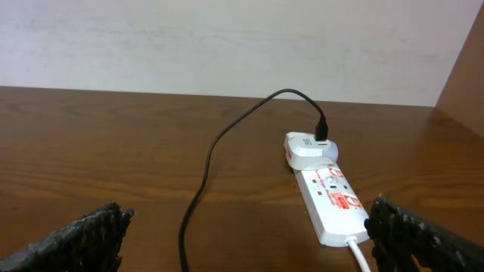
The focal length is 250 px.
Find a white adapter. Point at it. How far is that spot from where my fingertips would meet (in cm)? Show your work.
Where the fingertips would meet: pixel (239, 224), depth ≈ 9.5 cm
White adapter: pixel (338, 214), depth ≈ 27.6 cm
Ahead = object depth − fingertip depth = 27.6 − 9.5 = 18.1 cm
Right of the fingertips ≈ 11.2 cm
Down from the fingertips ≈ 5.6 cm
Straight-line distance = √(ahead² + right² + down²) = √(18.1² + 11.2² + 5.6²) = 22.0 cm
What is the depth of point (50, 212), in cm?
28.4
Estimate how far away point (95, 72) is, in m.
0.58
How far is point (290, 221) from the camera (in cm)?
29.7
